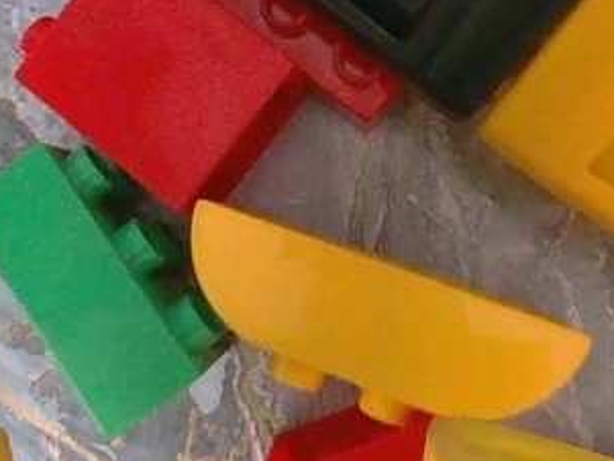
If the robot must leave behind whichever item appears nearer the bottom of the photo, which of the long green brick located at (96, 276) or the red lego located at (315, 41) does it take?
the red lego
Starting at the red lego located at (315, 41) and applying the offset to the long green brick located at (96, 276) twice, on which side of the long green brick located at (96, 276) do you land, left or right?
left
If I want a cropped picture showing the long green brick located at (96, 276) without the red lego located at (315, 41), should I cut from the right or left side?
right
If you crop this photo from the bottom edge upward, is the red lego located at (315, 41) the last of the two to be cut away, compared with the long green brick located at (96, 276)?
yes
